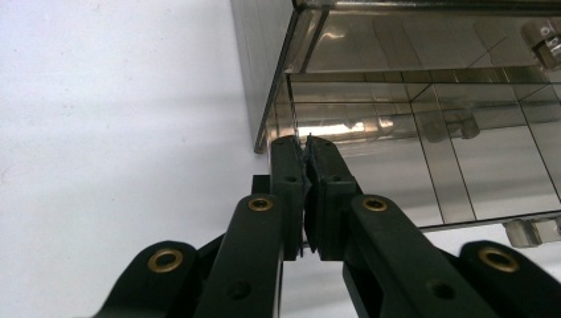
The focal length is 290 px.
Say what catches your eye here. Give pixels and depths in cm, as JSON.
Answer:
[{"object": "drawer box", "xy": [412, 133], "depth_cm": 18.7}]

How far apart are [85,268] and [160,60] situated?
0.394ft

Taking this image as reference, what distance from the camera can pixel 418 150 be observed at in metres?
0.18

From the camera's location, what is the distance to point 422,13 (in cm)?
8.1

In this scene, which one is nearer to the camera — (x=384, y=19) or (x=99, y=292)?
(x=384, y=19)

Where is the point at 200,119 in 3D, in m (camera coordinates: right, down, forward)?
(-0.046, -0.022, 0.166)

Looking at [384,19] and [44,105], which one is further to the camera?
[44,105]

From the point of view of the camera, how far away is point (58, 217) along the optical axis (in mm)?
132

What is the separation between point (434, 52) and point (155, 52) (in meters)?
0.15

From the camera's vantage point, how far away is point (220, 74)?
0.587ft

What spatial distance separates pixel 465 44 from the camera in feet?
0.33

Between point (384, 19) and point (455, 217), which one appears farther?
point (455, 217)

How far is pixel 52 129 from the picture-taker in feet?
0.49

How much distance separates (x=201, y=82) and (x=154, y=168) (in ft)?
0.20

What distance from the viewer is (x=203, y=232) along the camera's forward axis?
0.14 m

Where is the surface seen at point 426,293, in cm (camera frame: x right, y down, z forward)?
(2.4, 2.2, 4.6)

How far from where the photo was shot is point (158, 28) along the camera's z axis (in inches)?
7.18

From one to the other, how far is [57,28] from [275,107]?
6.10 inches
